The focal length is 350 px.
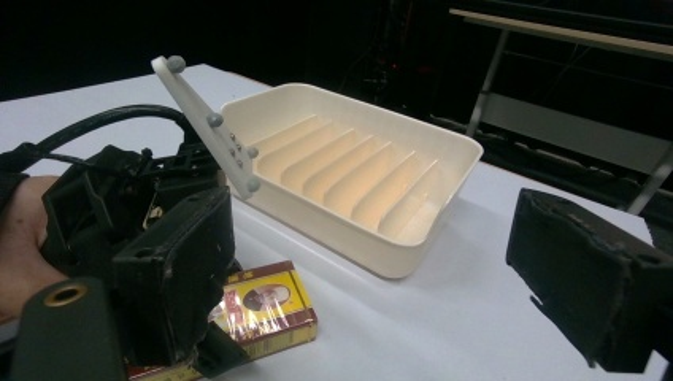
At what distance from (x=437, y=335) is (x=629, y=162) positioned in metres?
1.728

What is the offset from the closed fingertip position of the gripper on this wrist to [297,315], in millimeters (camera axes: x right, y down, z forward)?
(-34, 78, 119)

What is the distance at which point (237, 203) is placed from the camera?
36.3cm

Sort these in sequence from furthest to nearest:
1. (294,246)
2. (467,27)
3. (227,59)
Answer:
(467,27), (227,59), (294,246)

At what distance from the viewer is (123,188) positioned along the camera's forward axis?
0.158 m

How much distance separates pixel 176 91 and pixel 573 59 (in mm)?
1961

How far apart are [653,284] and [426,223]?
308 mm

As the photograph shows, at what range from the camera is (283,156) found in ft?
1.129

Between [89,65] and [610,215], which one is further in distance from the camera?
[89,65]

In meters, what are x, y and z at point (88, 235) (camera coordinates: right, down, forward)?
(-0.105, 0.019, 0.146)

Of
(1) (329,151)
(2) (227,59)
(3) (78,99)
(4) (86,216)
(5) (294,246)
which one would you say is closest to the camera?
(4) (86,216)

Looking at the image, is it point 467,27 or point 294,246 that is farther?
point 467,27

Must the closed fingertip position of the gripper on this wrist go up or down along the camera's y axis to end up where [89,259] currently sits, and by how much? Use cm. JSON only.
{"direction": "down", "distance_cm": 2.3}

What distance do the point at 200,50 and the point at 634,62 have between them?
185.8 centimetres

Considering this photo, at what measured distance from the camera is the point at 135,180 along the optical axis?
159 millimetres

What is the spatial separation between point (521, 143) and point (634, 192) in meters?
0.597

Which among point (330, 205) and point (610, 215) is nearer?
point (330, 205)

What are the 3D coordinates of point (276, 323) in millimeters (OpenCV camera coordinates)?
(-38, 87, 225)

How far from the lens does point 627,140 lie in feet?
4.761

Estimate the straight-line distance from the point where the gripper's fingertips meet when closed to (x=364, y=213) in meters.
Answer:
0.180

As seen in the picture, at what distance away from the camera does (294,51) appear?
159.3 cm

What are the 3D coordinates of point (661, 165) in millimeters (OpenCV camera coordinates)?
(1305, -97, 1375)

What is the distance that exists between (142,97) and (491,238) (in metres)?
0.560

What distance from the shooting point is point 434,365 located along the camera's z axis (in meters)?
0.237

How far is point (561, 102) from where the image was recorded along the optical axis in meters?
1.734

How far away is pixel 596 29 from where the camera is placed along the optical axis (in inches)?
36.05

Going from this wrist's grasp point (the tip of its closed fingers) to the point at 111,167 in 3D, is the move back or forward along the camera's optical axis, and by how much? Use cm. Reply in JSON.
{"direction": "forward", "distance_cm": 4.7}
